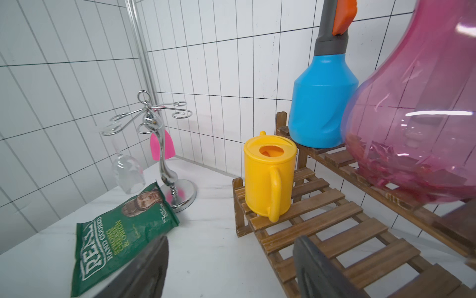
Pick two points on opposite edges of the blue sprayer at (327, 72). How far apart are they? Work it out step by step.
Real span ~ 7.0 cm
Edge pixels: (308, 67), (357, 80)
Span in pixels = sqrt((357 - 308)**2 + (80 - 67)**2) = 51 px
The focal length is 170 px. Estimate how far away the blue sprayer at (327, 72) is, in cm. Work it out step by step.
Depth = focal length * real span / span in pixels = 170 * 7.0 / 51 = 23.3 cm
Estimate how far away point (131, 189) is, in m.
0.46
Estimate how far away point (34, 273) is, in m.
0.41
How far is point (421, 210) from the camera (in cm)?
16.5
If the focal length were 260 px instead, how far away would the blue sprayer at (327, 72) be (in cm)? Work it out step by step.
Depth = focal length * real span / span in pixels = 260 * 7.0 / 51 = 35.7 cm
